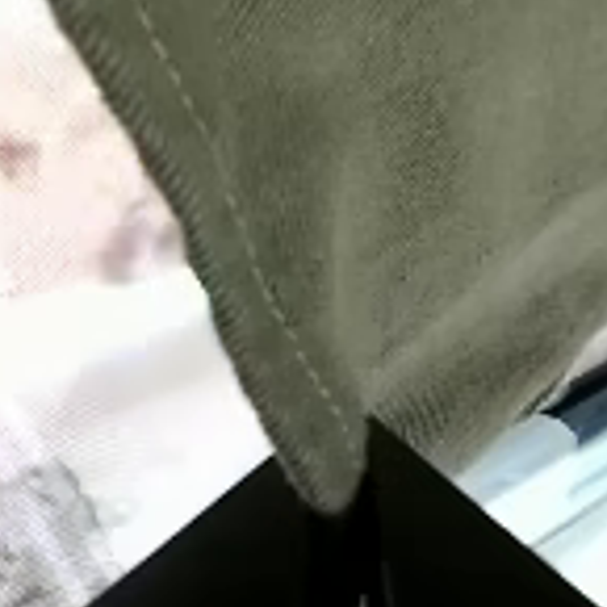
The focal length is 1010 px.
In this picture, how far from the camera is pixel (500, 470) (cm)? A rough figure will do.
about 30 centimetres
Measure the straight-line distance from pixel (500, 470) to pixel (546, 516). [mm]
about 42 millimetres
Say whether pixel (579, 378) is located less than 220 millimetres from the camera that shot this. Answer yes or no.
no
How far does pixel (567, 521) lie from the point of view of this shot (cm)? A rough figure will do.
about 34 centimetres
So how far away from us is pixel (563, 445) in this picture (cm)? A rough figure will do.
about 32 centimetres
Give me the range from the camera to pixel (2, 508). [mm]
about 190 millimetres
